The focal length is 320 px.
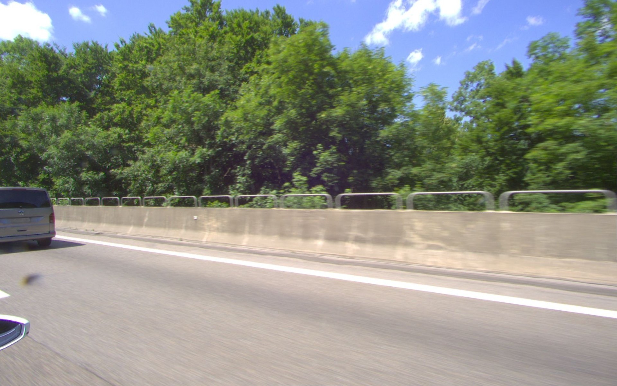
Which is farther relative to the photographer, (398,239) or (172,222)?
(172,222)

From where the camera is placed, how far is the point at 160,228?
41.4 feet

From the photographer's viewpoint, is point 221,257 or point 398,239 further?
point 221,257

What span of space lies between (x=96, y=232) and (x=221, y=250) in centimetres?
918

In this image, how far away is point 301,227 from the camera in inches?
349

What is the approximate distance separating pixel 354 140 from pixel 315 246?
6178mm

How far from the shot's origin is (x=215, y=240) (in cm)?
1063

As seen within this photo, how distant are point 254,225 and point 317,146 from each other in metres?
5.53

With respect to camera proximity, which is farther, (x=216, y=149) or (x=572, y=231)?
(x=216, y=149)

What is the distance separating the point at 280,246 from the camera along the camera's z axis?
9.10 meters

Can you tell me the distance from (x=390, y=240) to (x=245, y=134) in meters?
12.8

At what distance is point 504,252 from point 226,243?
7708 mm

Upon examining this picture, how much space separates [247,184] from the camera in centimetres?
1804

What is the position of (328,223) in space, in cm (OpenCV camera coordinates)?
(52, 63, 841)

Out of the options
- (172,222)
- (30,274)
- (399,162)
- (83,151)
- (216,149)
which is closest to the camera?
(30,274)

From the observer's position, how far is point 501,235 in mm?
6337

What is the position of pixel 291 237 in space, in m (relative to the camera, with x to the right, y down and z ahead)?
(-0.49, 1.06, 9.03)

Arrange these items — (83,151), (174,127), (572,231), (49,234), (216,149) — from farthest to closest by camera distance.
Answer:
1. (83,151)
2. (174,127)
3. (216,149)
4. (49,234)
5. (572,231)

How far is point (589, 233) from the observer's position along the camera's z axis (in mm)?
5614

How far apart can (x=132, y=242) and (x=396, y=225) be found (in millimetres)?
9484

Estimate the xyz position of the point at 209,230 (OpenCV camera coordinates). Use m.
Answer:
(-3.45, 1.07, 10.97)

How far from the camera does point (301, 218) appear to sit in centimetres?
890

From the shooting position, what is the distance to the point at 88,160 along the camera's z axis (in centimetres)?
2955
